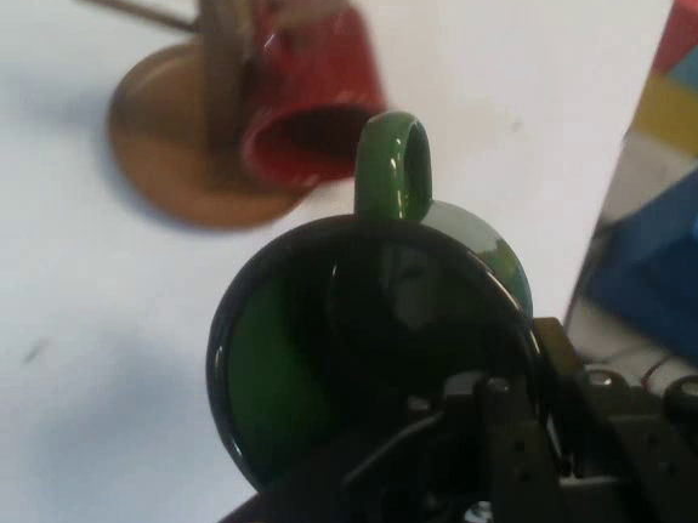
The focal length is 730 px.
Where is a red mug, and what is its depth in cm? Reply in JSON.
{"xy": [317, 92], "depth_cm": 39.6}
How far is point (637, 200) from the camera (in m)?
1.270
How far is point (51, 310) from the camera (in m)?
0.458
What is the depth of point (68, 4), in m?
0.530
